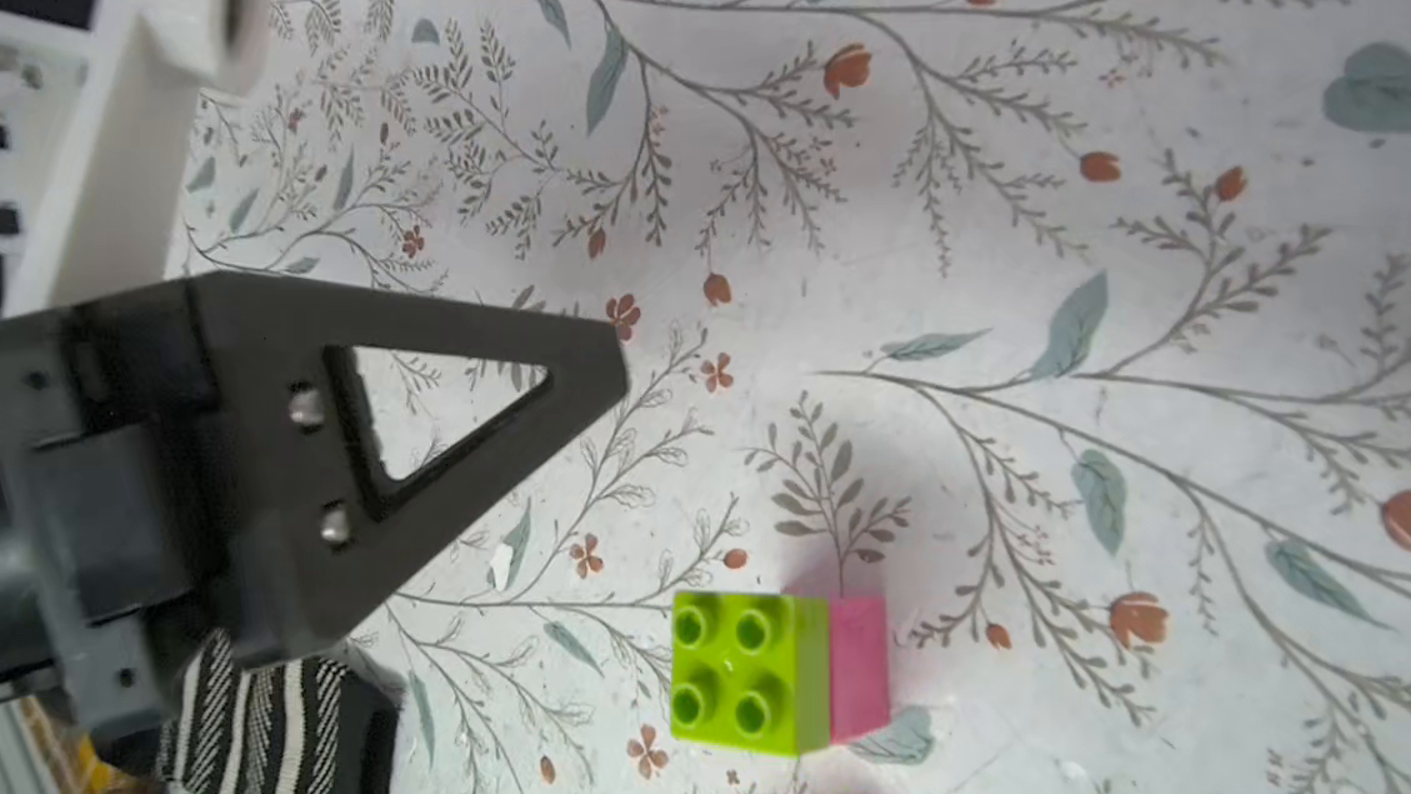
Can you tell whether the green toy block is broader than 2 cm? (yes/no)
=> Yes
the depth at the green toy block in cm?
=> 18.6 cm
